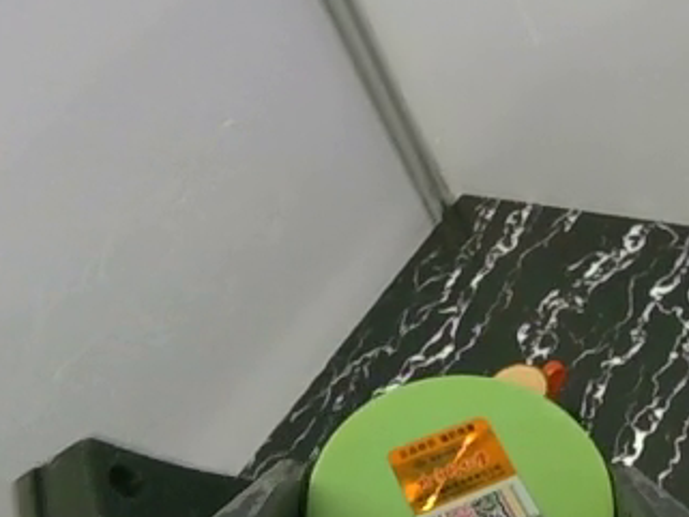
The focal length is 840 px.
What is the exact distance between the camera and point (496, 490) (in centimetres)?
12.7

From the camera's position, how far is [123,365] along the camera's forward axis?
0.863 meters

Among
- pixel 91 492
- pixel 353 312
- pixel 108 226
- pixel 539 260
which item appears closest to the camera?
pixel 91 492

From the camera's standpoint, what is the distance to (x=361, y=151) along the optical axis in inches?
40.88

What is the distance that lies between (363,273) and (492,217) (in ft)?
0.578

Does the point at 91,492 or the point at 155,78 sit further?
the point at 155,78

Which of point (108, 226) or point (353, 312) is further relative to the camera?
point (353, 312)

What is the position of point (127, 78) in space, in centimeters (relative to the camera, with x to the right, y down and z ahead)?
(-19.5, -16.2, 82.6)

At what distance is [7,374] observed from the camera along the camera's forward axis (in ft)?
2.583

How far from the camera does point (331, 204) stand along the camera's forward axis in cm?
101.8

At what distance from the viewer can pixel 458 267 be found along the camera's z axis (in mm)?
1016

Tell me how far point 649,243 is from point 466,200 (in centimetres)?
27.7

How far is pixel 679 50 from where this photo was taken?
2.457ft

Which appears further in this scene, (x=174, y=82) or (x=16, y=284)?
(x=174, y=82)

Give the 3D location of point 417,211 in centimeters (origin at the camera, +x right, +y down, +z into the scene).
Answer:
(9.8, -6.1, 112.1)

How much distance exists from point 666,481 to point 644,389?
0.107 meters

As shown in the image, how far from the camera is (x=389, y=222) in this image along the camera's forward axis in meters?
1.090

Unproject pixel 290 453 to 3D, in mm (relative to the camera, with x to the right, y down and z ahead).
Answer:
(-58, 213, 915)

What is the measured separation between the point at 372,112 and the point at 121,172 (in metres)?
0.331

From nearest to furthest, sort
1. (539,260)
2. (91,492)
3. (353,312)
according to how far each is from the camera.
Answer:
(91,492) < (539,260) < (353,312)

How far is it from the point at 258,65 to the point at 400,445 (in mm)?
824

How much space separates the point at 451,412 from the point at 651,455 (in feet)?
2.070

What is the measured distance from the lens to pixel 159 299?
0.879 metres
